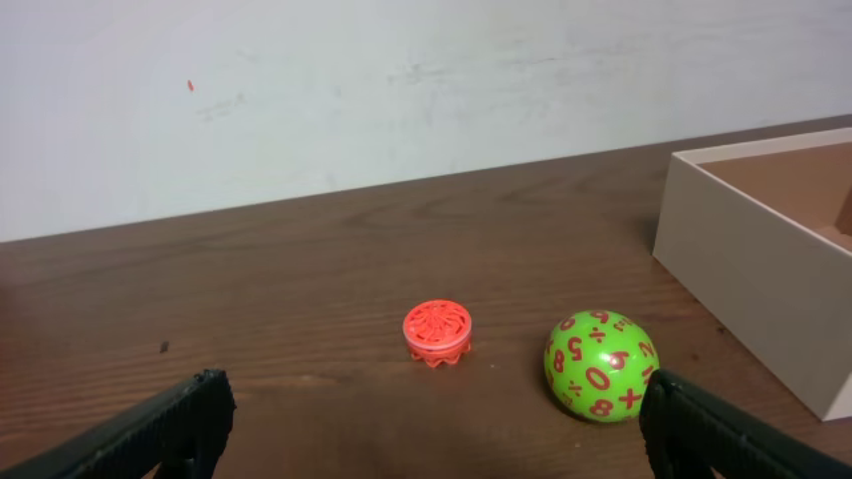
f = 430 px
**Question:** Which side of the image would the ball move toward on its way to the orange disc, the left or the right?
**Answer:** left

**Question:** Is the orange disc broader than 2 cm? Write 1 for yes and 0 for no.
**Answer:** 1

